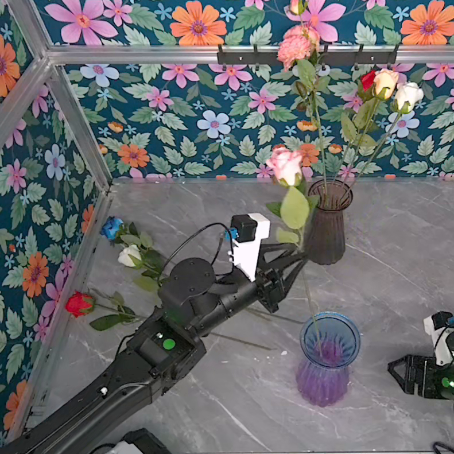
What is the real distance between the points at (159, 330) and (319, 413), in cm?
42.6
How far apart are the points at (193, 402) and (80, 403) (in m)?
0.410
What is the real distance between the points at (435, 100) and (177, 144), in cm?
69.1
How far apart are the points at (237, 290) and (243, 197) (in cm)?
61.4
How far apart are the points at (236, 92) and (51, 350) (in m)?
0.743
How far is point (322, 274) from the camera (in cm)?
102.5
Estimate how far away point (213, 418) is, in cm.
82.7
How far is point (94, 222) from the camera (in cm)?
119.3
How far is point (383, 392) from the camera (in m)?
0.854
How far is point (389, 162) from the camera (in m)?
1.218
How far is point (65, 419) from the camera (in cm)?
45.6
